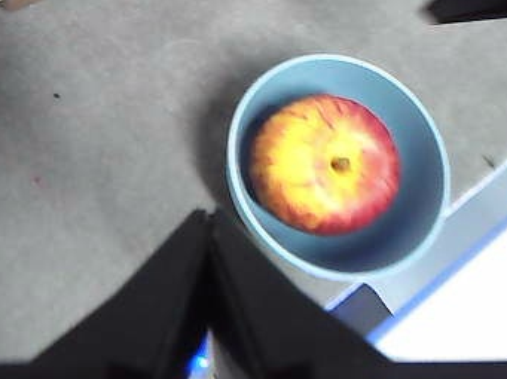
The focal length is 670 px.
<question>is the apple at (x=323, y=156) thinner than 5 cm across
Return JSON.</question>
<answer>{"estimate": false}</answer>
<question>Please compute the straight-line distance between the blue bowl at (x=396, y=238) and the apple at (x=323, y=156). (in centimeters) Return JSON.</question>
<answer>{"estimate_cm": 6.4}</answer>
